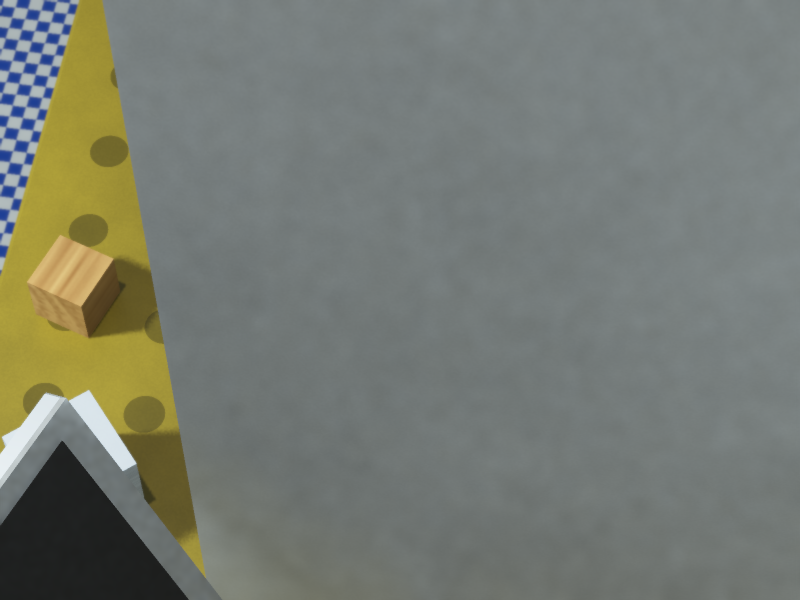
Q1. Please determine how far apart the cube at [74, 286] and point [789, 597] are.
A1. 0.294 m

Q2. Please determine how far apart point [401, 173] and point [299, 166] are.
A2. 0.024 m

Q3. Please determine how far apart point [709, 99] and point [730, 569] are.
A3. 0.236 m

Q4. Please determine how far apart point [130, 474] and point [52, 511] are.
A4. 0.156 m

